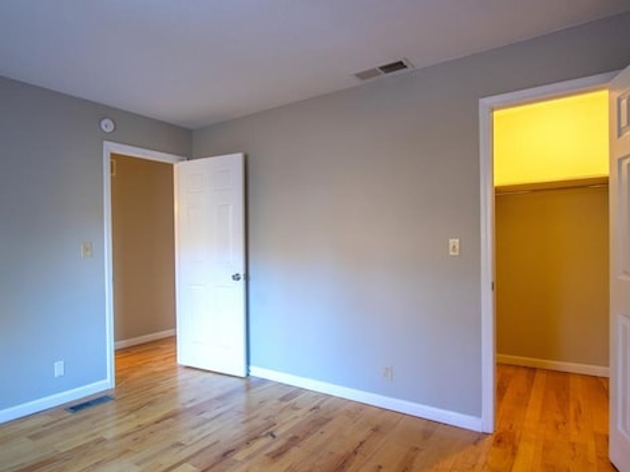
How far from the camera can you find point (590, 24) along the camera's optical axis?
2.50 meters

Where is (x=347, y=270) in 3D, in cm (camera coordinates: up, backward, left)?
(-29, -334, -25)

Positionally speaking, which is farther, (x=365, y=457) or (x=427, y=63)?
(x=427, y=63)

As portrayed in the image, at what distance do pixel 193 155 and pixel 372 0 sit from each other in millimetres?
2731

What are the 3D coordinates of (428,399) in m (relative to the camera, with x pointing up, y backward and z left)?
(-1.18, -2.97, -0.81)

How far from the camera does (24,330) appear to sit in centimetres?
287

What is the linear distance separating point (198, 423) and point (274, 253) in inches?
62.5

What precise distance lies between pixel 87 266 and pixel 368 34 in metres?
2.83

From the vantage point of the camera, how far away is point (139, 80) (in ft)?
9.76

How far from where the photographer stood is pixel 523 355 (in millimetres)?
4196

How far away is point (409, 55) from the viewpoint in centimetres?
280

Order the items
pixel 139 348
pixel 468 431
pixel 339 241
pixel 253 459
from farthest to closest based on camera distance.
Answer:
pixel 139 348 → pixel 339 241 → pixel 468 431 → pixel 253 459

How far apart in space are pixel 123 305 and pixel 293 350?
2.58 metres

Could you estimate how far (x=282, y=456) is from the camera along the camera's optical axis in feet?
7.80

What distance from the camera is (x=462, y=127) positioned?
9.42ft

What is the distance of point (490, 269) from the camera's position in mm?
2767

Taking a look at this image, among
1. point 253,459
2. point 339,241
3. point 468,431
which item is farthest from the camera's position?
point 339,241

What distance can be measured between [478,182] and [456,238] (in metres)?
0.40

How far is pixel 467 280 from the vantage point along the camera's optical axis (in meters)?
2.83

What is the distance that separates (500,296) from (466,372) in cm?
178

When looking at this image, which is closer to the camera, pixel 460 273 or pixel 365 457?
pixel 365 457

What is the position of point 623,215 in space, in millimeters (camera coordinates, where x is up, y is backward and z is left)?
(100, -2239, -1582)

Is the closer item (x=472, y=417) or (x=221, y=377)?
(x=472, y=417)
